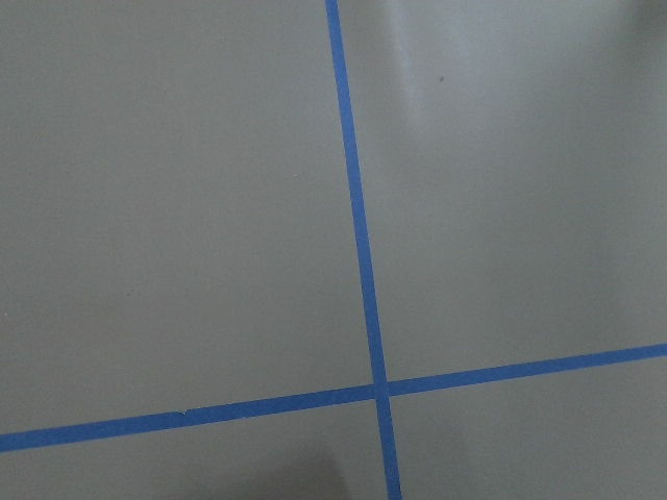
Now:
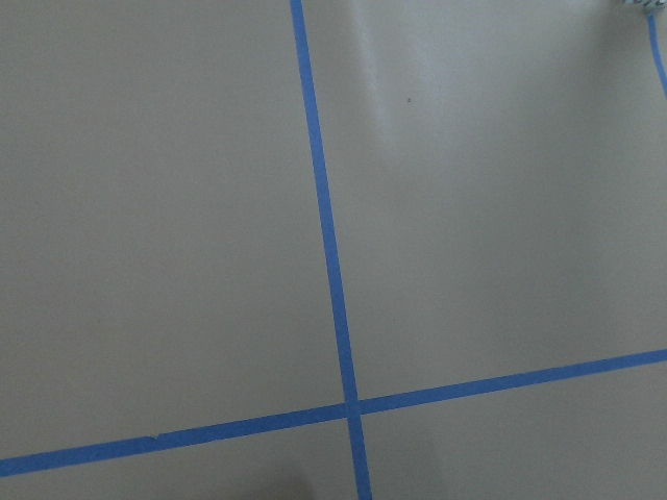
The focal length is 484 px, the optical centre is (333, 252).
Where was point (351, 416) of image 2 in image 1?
[380, 397]
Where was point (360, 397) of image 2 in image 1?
[388, 379]
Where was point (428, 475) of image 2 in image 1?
[456, 459]
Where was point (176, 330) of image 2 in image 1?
[205, 306]
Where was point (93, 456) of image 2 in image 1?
[121, 430]
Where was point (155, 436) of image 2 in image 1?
[184, 412]
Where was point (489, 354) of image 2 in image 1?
[519, 339]
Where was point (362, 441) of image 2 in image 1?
[390, 422]
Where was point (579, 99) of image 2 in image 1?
[615, 82]
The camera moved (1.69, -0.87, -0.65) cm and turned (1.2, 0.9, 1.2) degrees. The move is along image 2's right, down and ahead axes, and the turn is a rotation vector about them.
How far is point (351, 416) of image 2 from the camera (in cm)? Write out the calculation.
Same point in image 1: (380, 397)
Lens distortion: small
Corrected for the turn = (380, 397) rotated by (-1.2, -0.9, -1.2) degrees = (376, 407)
Shift in x = 376 - 351 = 25 px
Pixels from centre = 376 - 333 = 43 px
Depth = (focal length × move right - pixels from centre × move ahead) / shift = (484 × 1.69 - 43 × (-0.65)) / 25 = (817.96 - (-27.95)) / 25 = 845.91 / 25 = 33.8 cm
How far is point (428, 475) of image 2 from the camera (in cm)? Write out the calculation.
Same point in image 1: (456, 459)
Lens distortion: small
Corrected for the turn = (456, 459) rotated by (-1.2, -0.9, -1.2) degrees = (453, 468)
Shift in x = 453 - 428 = 25 px
Pixels from centre = 453 - 333 = 120 px
Depth = (focal length × move right - pixels from centre × move ahead) / shift = (484 × 1.69 - 120 × (-0.65)) / 25 = (817.96 - (-78)) / 25 = 895.96 / 25 = 35.8 cm
